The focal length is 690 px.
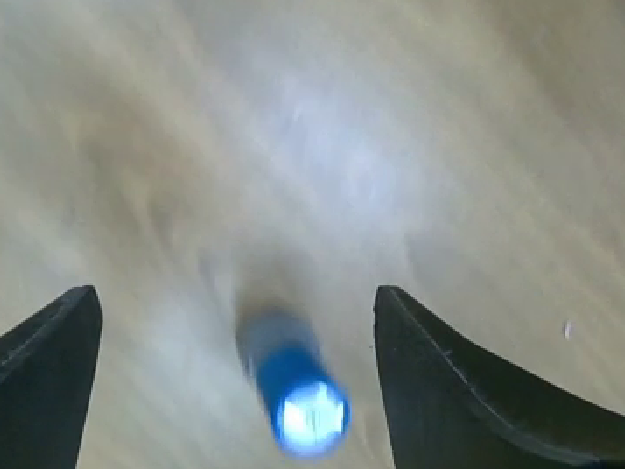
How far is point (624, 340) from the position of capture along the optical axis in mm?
338

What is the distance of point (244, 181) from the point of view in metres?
0.271

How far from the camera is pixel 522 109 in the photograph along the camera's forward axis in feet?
0.961

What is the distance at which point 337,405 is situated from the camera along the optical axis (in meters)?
0.234

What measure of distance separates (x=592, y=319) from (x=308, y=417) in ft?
0.541

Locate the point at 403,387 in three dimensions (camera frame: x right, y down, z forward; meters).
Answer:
(0.016, 0.027, 0.123)

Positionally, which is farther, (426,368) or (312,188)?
(312,188)

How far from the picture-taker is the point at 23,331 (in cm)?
11.5

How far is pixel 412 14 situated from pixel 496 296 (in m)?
0.129

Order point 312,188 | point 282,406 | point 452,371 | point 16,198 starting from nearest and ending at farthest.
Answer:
1. point 452,371
2. point 282,406
3. point 16,198
4. point 312,188

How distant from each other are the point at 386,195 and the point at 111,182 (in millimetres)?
111

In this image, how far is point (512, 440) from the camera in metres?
0.071

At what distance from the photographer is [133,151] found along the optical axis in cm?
25.7

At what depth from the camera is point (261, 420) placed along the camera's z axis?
301 mm

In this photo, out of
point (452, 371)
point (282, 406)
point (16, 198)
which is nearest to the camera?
point (452, 371)

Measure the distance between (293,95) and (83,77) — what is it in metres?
0.080

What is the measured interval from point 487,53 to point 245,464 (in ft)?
0.667

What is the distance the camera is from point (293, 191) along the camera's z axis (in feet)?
0.910

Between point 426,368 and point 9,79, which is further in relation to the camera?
point 9,79

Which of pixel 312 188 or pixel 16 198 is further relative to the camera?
pixel 312 188

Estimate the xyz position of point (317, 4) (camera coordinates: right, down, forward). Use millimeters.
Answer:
(2, -88, 260)

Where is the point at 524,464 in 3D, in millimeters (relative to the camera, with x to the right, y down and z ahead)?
(20, 22, 67)

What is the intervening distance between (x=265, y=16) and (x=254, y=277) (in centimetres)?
10.3
